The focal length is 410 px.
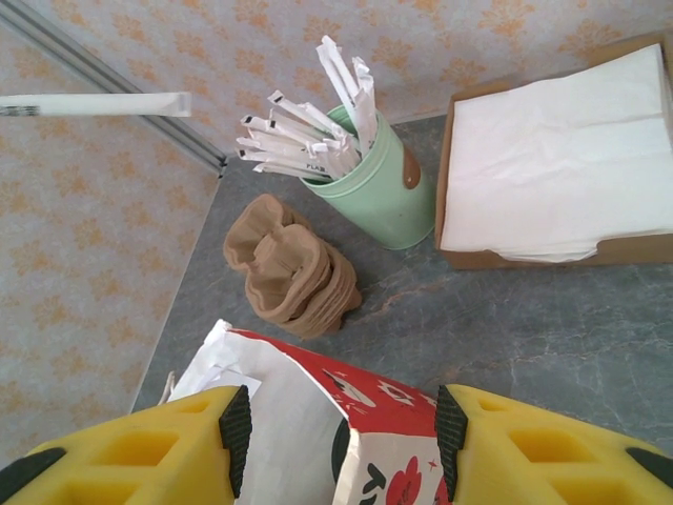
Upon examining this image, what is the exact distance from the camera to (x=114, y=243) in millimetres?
755

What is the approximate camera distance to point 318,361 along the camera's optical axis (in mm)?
269

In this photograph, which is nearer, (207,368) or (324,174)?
(207,368)

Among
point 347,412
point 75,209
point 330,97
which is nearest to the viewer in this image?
point 347,412

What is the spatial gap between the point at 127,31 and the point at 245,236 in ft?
1.226

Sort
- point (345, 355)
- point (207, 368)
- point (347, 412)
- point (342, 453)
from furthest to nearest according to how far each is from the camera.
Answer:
point (345, 355), point (342, 453), point (207, 368), point (347, 412)

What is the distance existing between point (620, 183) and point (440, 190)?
0.165 metres

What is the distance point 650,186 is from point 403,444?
0.305 metres

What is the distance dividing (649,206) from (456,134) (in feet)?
0.702

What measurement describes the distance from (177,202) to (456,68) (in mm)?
605

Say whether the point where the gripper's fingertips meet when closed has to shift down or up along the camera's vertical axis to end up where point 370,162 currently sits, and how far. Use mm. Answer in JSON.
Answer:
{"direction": "up", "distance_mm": 118}

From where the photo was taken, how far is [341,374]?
0.921 ft

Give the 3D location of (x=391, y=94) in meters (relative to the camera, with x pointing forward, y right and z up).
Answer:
(0.597, 0.074, 0.226)

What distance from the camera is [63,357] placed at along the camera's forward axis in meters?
0.689

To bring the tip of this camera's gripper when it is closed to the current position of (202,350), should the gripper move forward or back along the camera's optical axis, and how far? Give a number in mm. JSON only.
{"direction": "forward", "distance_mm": 151}

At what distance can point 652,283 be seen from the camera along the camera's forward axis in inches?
13.84

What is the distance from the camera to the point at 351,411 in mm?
192

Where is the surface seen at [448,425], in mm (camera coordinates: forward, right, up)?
(84, 22, -36)

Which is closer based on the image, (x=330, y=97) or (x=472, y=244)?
(x=472, y=244)

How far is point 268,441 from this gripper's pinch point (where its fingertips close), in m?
0.237

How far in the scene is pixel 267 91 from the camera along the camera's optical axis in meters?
0.665

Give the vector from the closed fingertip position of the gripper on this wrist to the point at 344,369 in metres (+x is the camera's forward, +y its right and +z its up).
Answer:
(0.205, 0.002, -0.052)

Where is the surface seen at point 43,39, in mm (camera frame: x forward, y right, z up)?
(647, -472, 333)

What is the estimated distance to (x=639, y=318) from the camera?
0.347 metres

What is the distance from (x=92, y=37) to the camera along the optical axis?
66.0 centimetres

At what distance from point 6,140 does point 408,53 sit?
61.6 cm
